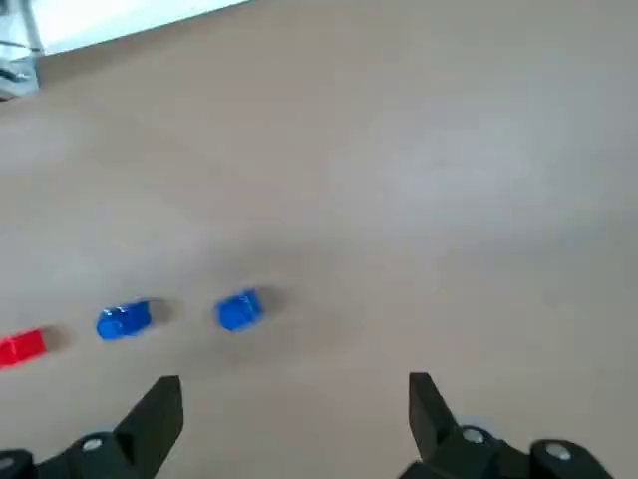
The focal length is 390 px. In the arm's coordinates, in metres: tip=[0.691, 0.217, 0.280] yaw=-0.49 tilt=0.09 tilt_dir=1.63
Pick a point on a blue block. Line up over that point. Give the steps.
Blue block: at (121, 321)
Spot straight below the gripper: (325, 281)
Gap right in the picture: about -0.206 m
Gap up in the picture: about -0.034 m
Picture right, in the arm's axes = (cos(yaw), sin(yaw)) = (cos(-0.49), sin(-0.49)) = (0.882, -0.471)
Picture up, in the arm's axes = (-sin(yaw), cos(yaw)) = (0.471, 0.882)
Move = gap right * picture right + gap up * picture up = -0.206 * (0.882, -0.471) + (-0.034) * (0.471, 0.882) = (-0.198, 0.067) m
Target = tip + move = (0.691, 0.217) + (-0.198, 0.067) = (0.493, 0.284) m
Distance to move = sqrt((-0.198)^2 + 0.067^2) = 0.209 m
Lined up before the move (within 0.02 m)? 0.209 >= 0.02, so no
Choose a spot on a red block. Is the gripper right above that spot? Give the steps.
Red block: at (18, 348)
Spot straight below the gripper: (325, 281)
Gap right in the picture: about -0.332 m
Gap up in the picture: about -0.068 m
Picture right, in the arm's axes = (cos(yaw), sin(yaw)) = (cos(-0.49), sin(-0.49)) = (0.882, -0.471)
Picture up, in the arm's axes = (-sin(yaw), cos(yaw)) = (0.471, 0.882)
Move = gap right * picture right + gap up * picture up = -0.332 * (0.882, -0.471) + (-0.068) * (0.471, 0.882) = (-0.325, 0.096) m
Target = tip + move = (0.691, 0.217) + (-0.325, 0.096) = (0.366, 0.313) m
Distance to move = sqrt((-0.325)^2 + 0.096^2) = 0.339 m
Lined up (within 0.02 m)? 0.339 >= 0.02, so no
